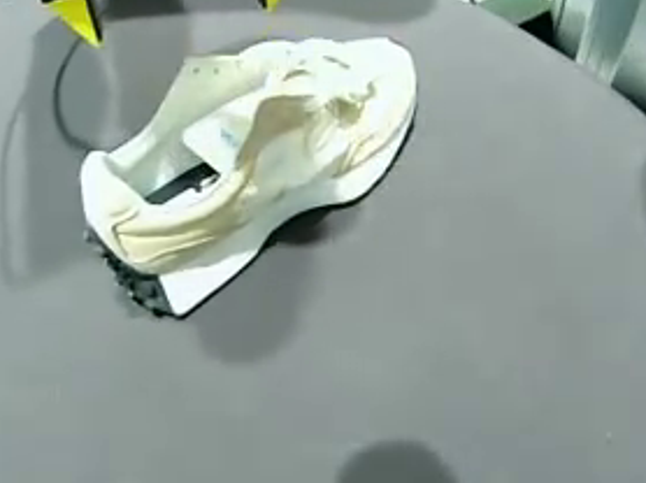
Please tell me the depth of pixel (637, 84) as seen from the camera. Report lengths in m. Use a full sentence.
From where the picture was taken, pixel (637, 84) is about 0.692 m away.
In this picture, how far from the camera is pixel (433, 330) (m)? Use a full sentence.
Measured from the camera, pixel (433, 330) is 0.316 m away.
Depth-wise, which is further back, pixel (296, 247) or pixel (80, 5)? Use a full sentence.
Depth comparison of pixel (296, 247) and pixel (80, 5): the farther is pixel (296, 247).
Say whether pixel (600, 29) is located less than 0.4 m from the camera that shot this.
no
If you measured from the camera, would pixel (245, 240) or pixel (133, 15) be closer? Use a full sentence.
In this photo, of pixel (245, 240) and pixel (133, 15), the one closer to the camera is pixel (245, 240).
